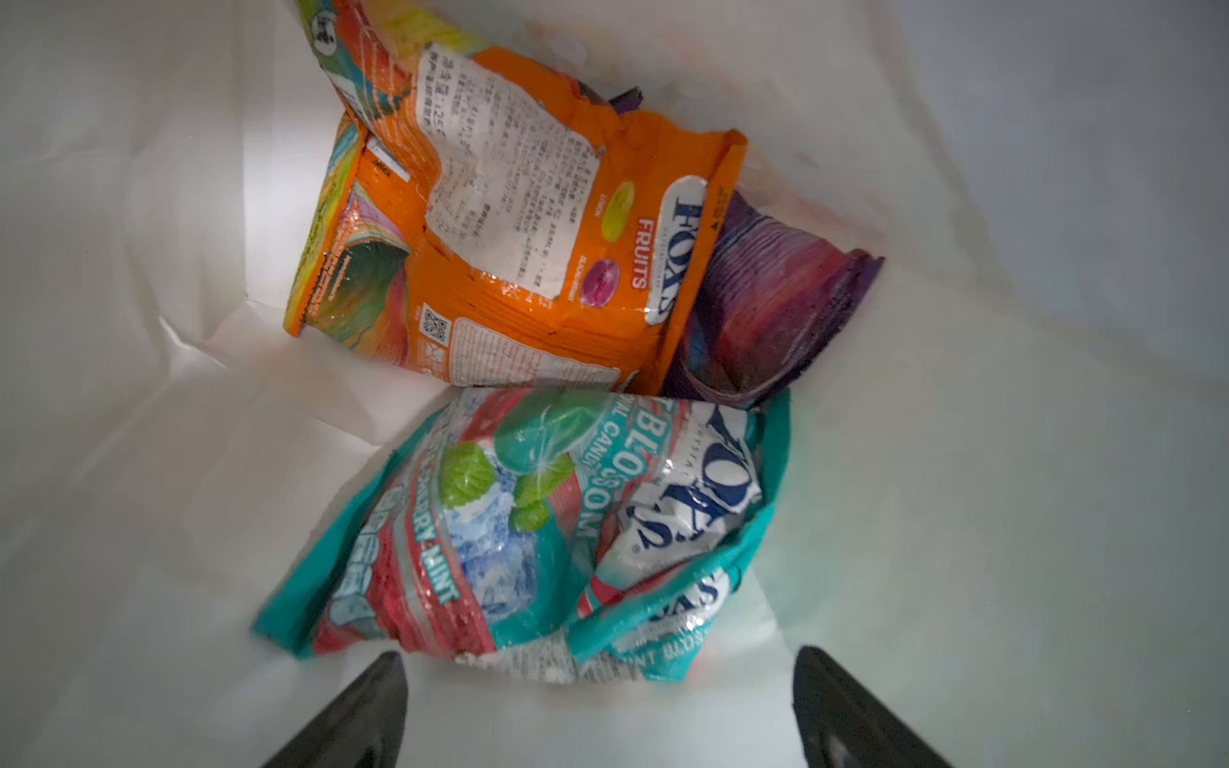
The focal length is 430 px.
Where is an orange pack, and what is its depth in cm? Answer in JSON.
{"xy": [518, 222], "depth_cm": 15.4}
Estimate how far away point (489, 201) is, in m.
0.153
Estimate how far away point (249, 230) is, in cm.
18.6
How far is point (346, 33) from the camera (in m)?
0.130
